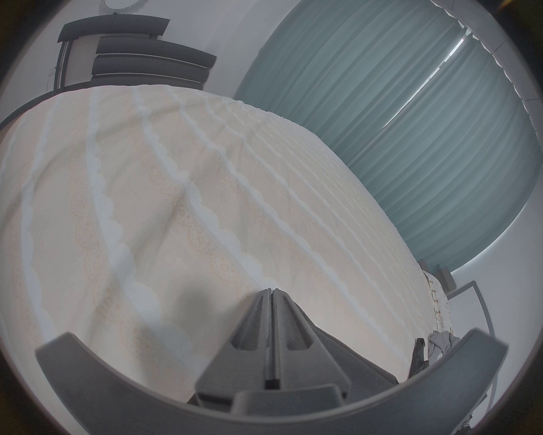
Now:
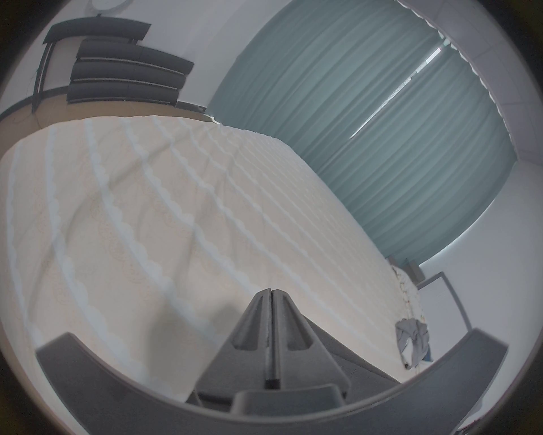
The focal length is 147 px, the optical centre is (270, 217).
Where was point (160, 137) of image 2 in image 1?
[170, 101]
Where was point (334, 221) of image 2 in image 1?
[369, 213]
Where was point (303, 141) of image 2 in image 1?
[333, 131]
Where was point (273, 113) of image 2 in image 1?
[300, 103]
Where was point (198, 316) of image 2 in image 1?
[164, 317]
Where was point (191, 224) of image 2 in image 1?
[185, 183]
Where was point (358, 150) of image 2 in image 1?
[392, 141]
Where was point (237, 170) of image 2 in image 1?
[259, 141]
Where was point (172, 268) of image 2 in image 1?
[140, 235]
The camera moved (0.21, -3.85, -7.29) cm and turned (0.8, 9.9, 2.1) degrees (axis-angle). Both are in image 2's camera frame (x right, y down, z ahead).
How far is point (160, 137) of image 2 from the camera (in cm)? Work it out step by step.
Match in image 1: (170, 101)
Lens distortion: too large to triangulate
Depth by eye ~ 23.1 cm
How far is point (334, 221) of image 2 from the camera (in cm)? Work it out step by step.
Match in image 1: (369, 213)
Lens distortion: too large to triangulate
Depth by eye ~ 63.9 cm
